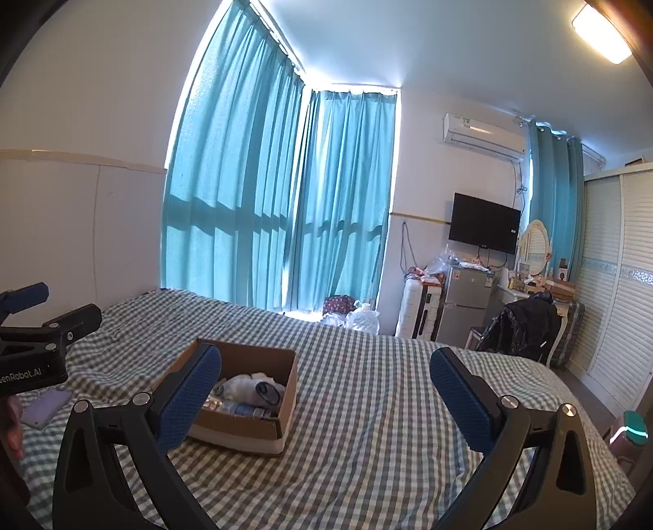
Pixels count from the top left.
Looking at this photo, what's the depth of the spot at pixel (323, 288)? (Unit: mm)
2574mm
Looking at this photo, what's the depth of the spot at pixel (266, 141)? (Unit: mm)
1611mm
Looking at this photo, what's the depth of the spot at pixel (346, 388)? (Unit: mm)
514mm
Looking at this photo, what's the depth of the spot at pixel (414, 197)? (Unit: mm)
2141mm
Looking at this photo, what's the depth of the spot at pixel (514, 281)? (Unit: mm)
1784mm
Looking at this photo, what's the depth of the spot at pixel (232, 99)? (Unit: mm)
1147mm
